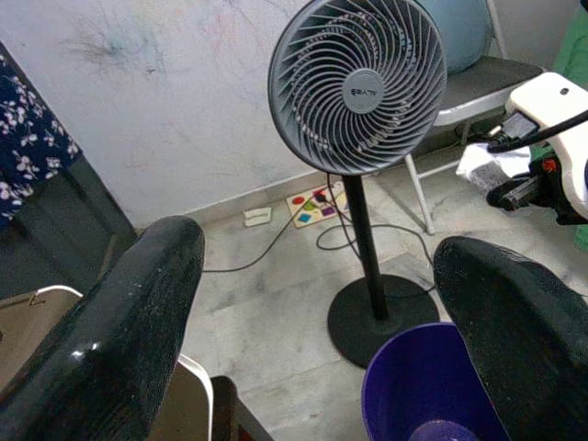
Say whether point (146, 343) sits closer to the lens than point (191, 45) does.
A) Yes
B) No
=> A) Yes
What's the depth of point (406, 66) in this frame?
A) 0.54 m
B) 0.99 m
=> A) 0.54 m
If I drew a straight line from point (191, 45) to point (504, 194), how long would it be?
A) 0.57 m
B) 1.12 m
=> B) 1.12 m
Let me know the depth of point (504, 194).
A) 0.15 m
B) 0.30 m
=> B) 0.30 m
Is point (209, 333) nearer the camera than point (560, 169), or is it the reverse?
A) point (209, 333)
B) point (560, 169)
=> B) point (560, 169)
